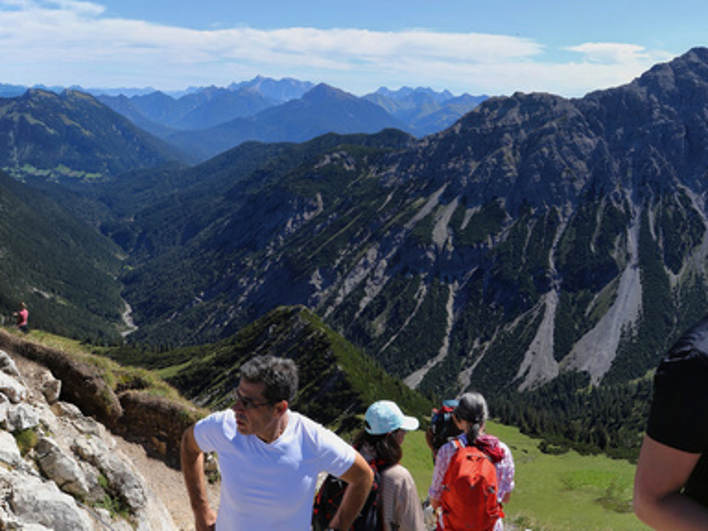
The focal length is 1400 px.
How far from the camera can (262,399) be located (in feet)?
28.5

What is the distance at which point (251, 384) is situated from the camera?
342 inches

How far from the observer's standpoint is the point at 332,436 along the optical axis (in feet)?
30.1

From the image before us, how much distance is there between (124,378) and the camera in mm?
37208

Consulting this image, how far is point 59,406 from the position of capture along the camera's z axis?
815 inches

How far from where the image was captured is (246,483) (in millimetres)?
8592

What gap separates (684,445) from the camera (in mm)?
4641

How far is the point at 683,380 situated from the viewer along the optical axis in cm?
463
